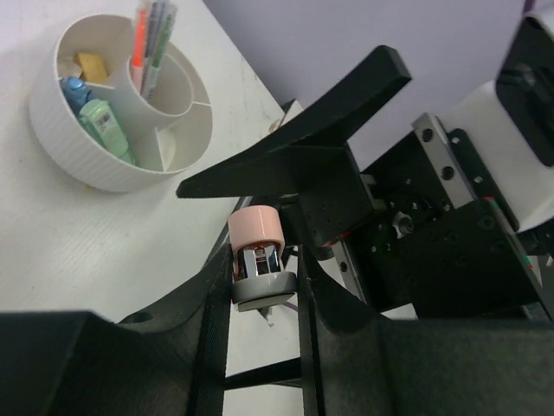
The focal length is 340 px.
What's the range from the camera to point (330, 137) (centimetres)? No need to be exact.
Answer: 17 centimetres
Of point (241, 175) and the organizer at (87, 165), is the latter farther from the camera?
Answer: yes
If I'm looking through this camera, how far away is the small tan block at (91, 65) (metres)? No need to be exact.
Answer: 0.32 metres
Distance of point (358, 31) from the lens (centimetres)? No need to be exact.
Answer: 54 centimetres
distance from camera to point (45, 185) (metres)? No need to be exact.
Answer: 0.31 metres
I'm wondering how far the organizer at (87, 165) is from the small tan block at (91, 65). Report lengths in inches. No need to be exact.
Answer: 4 inches
